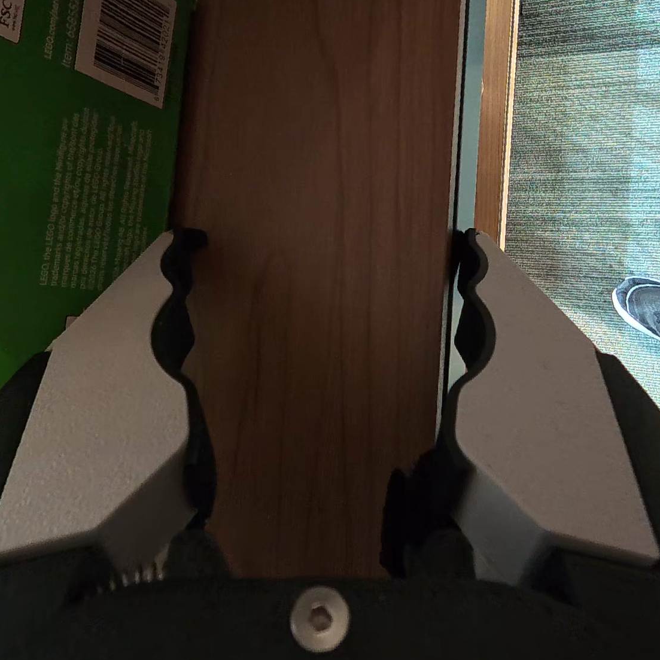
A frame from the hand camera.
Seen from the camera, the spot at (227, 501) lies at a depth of 15 cm.
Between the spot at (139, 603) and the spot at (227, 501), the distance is 9 cm.
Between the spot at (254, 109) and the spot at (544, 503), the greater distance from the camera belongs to the spot at (254, 109).
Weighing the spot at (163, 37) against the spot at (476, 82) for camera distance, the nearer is the spot at (163, 37).
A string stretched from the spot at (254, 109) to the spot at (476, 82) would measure 8 cm.
